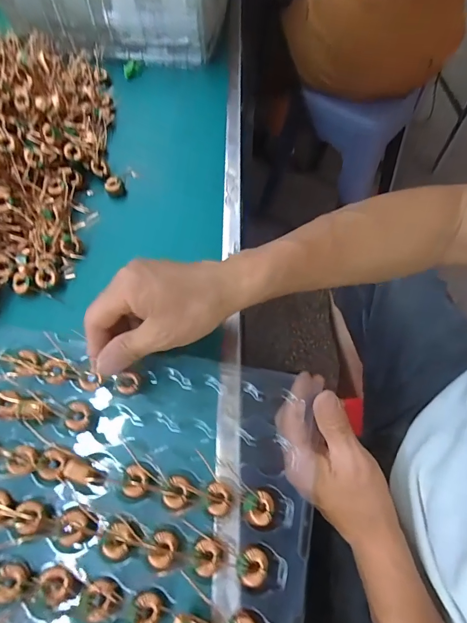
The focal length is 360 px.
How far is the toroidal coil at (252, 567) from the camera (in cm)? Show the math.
Endpoints: (254, 545), (254, 590)
Physical size ≈ 3.0 cm
Size in the image = 590 − 545 = 45 px
Depth = focal length × physical size / size in the image = 360 × 3.0 / 45 = 24.0 cm
